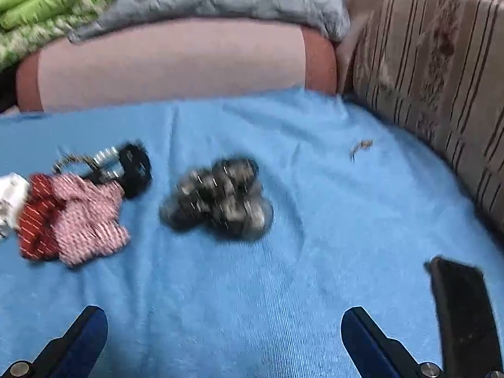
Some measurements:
How wide does the grey-brown scrunchie measure? Round it. -> 0.10 m.
